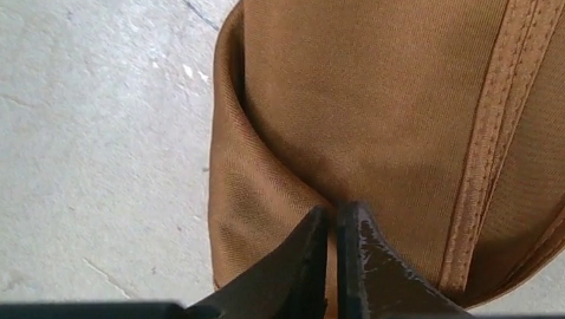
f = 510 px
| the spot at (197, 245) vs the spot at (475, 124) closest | spot at (475, 124) |
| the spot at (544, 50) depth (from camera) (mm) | 132 |
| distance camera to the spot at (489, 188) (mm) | 148 |
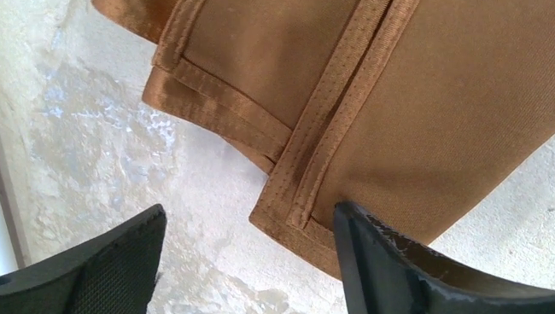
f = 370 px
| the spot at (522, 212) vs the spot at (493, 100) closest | spot at (493, 100) |
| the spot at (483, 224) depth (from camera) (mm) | 161 |
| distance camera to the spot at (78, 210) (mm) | 215 |
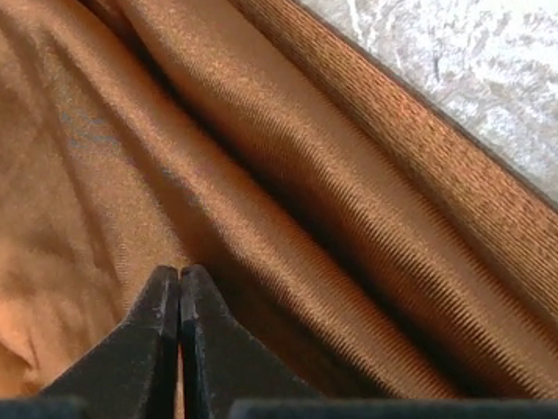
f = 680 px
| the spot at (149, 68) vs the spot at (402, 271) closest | spot at (402, 271) |
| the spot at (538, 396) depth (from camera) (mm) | 100 |
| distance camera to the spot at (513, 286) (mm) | 104 |
